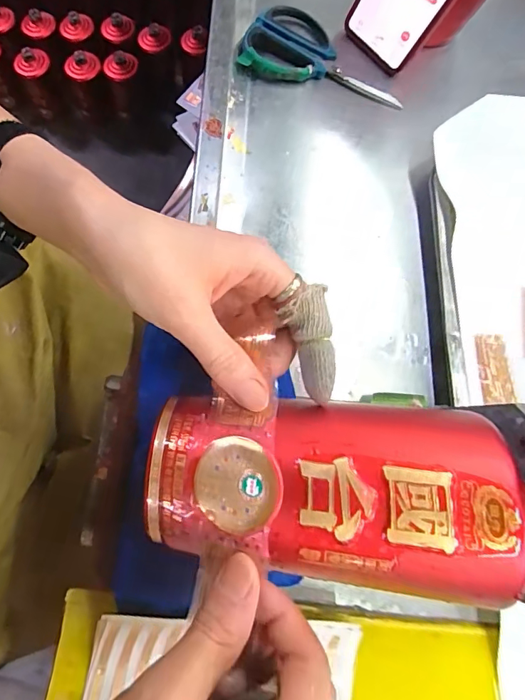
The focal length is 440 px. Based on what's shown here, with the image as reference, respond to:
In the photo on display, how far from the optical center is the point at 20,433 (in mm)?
315

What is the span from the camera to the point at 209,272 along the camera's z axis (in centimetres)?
21.3

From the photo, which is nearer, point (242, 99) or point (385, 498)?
point (385, 498)

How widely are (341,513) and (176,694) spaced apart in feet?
0.298

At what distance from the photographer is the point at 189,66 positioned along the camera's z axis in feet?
3.380

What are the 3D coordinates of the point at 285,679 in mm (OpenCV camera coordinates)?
(5, 125, 203)

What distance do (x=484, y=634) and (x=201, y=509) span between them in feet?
0.774

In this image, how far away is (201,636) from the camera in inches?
7.78

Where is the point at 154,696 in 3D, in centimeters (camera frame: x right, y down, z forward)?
(-4.2, 12.1, 18.1)

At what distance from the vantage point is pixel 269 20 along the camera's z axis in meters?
0.397

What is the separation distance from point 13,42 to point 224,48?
0.818m

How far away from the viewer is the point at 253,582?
211 millimetres

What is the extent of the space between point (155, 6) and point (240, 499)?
1.167m

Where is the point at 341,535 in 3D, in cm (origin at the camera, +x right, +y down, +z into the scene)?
(3.1, 7.6, 21.5)

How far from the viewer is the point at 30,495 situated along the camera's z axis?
383 mm

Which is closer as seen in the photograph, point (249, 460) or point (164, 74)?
point (249, 460)

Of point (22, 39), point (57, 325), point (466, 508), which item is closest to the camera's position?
point (466, 508)

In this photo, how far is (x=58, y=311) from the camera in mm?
413

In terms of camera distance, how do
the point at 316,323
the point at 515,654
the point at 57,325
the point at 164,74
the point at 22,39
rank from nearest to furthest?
the point at 316,323 → the point at 515,654 → the point at 57,325 → the point at 22,39 → the point at 164,74

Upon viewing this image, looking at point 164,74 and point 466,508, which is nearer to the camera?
point 466,508

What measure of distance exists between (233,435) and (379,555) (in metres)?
0.078

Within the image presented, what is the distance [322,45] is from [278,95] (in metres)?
0.071

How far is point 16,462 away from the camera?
0.312 metres
